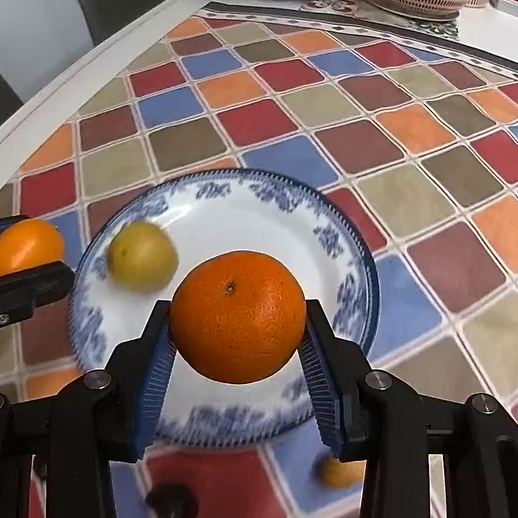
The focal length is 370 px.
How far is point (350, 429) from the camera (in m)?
0.063
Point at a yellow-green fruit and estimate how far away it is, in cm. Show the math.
Position in the image: (143, 256)
Edge pixels: (126, 290), (159, 225)
Size in pixels = √((159 - 126)² + (290 - 225)²) = 73 px
Physical size ≈ 4.9 cm
Distance from the camera = focal length × physical size / size in pixels = 370 × 4.9 / 73 = 24.8 cm
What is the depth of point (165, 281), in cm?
24.9
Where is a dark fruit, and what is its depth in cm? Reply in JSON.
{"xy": [172, 500], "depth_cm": 15.3}
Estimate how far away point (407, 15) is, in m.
0.542
